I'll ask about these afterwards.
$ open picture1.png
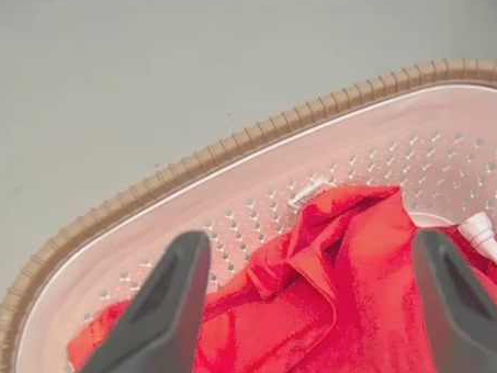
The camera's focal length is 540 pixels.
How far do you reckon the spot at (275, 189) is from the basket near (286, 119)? 1.9 inches
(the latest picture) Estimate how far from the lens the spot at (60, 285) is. 9.9 inches
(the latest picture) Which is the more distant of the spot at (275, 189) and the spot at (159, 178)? The spot at (275, 189)
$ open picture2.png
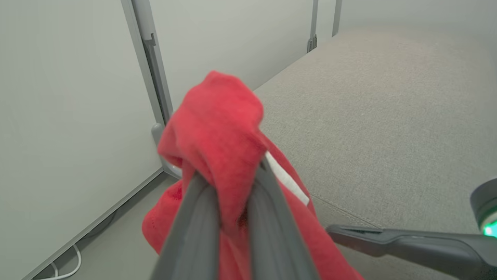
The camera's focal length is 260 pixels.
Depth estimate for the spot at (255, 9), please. 38.1 inches
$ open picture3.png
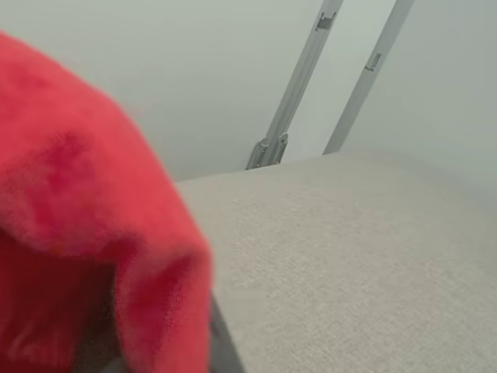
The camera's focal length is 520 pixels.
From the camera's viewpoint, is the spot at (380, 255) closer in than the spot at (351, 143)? Yes
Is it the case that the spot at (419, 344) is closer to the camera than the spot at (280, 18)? Yes
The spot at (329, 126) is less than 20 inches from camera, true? No
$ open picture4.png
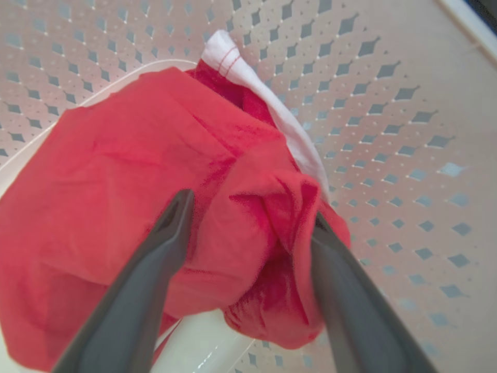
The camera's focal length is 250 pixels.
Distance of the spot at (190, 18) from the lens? 5.2 inches
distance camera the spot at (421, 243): 4.3 inches
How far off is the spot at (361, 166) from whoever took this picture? 5.1 inches
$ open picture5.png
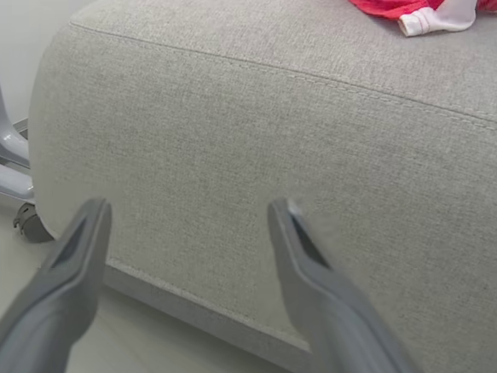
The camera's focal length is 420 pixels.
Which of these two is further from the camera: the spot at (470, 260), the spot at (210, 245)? The spot at (210, 245)
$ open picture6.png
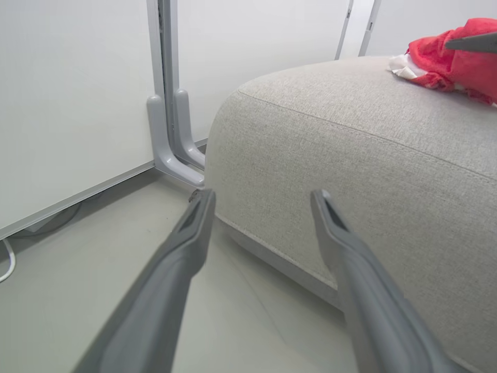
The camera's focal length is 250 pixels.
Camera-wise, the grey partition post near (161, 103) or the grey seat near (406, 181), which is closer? The grey seat
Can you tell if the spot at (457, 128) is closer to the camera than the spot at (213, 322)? Yes
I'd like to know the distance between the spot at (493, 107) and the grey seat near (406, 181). 7.9 inches
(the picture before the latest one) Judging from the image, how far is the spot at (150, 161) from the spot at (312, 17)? 6.5 inches
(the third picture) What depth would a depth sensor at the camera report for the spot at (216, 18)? 33.1 inches
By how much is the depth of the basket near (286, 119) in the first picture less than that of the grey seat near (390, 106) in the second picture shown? 10.9 inches
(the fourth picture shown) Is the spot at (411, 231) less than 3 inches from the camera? No
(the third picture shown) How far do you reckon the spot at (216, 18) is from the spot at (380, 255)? 19.8 inches
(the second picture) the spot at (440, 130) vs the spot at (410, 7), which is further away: The spot at (410, 7)
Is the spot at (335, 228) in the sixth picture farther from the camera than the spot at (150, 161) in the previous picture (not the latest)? No
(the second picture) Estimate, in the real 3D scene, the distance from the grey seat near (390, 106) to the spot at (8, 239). 34.2 inches
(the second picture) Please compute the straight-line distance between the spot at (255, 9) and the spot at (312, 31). 24.9 inches
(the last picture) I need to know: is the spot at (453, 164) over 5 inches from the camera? Yes
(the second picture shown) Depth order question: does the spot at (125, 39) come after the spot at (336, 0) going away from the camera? No
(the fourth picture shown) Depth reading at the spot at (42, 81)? 5.3 inches
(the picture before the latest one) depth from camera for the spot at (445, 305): 11.5 inches
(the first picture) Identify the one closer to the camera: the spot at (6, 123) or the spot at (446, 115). The spot at (446, 115)
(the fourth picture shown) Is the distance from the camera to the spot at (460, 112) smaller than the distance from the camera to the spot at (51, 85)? Yes
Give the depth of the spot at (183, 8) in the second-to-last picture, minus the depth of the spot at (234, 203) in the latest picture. -3.3 inches
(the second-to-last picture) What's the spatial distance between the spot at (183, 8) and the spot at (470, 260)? 10.8 inches
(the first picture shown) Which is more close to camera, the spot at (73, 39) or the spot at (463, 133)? The spot at (463, 133)
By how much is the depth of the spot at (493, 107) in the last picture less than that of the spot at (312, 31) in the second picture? 46.3 inches
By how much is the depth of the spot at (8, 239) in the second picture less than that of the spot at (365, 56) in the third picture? 19.3 inches
